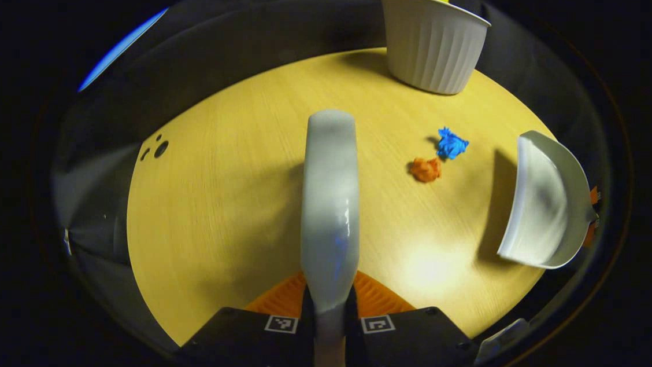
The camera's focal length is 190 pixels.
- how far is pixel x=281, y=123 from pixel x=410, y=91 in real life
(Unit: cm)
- Just about 23.2 centimetres.
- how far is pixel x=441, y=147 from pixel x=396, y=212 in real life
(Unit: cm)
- Just about 11.8 centimetres.
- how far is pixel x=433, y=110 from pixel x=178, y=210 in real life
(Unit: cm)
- Just about 43.9 centimetres.
